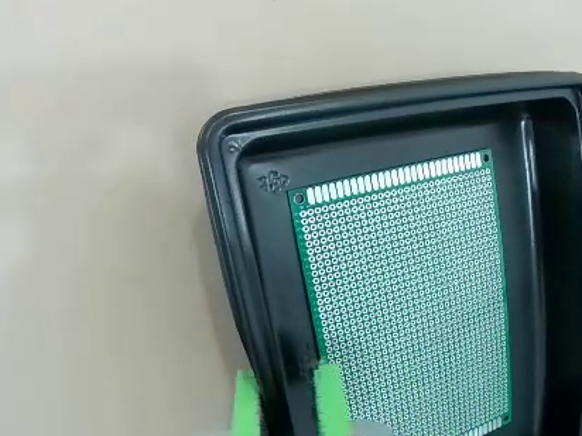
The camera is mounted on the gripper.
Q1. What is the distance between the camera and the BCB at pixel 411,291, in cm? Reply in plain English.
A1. The camera sees the BCB at pixel 411,291 at a depth of 17.2 centimeters.

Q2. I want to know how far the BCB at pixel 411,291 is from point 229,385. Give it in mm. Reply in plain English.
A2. From the BCB at pixel 411,291 to point 229,385 it is 70 millimeters.

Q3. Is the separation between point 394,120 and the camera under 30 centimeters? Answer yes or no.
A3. Yes

